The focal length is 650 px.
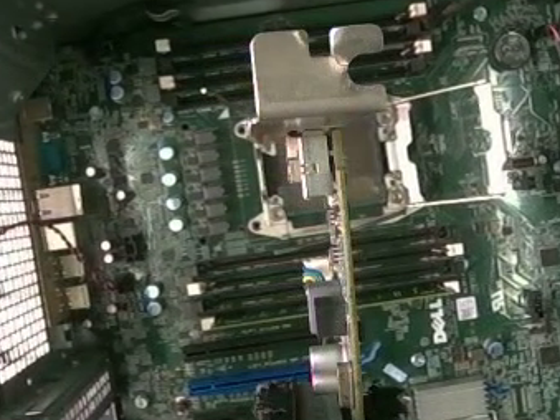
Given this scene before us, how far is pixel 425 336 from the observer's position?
1.248ft

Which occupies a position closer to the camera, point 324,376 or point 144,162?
point 324,376

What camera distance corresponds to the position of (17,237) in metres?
0.323

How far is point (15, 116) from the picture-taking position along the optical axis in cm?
33.3

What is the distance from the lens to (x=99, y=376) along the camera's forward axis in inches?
13.99

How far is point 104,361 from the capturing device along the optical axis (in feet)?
1.221

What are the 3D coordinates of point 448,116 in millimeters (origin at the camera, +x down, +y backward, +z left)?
(-54, -376, -98)

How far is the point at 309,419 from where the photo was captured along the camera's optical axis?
13.3 centimetres

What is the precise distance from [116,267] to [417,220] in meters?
0.176

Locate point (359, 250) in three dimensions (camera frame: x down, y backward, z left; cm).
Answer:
(2.4, -37.7, -4.6)

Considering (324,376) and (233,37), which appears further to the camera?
(233,37)

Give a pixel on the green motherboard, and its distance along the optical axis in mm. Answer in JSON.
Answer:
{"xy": [512, 291], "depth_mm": 379}

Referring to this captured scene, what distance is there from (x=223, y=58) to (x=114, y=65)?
0.207ft

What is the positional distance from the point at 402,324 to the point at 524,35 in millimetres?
183

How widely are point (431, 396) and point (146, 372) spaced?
0.168 meters

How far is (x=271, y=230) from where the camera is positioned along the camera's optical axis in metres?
0.376

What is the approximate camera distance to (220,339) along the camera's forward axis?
37.9 cm
